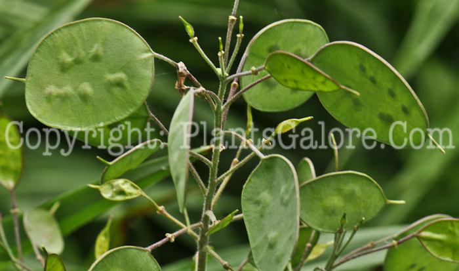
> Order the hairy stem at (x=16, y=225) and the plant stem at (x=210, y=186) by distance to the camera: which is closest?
plant stem
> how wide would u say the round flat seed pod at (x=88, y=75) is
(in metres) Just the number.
0.037
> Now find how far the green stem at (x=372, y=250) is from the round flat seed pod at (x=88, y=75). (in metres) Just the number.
0.104
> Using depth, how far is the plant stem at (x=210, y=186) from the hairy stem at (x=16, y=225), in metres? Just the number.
0.087
